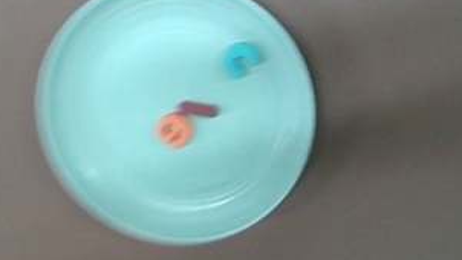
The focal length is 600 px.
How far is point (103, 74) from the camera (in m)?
0.445
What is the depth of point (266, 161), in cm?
43.4
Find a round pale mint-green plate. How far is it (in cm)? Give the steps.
Location: (138, 52)
Opposite edges: (35, 110), (314, 110)
Size in pixels = 314 − 35 = 279 px
Real size ≈ 19.9 cm
Depth = focal length × real size ÷ size in pixels = 600 × 19.9 ÷ 279 = 42.8 cm
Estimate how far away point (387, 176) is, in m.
0.431
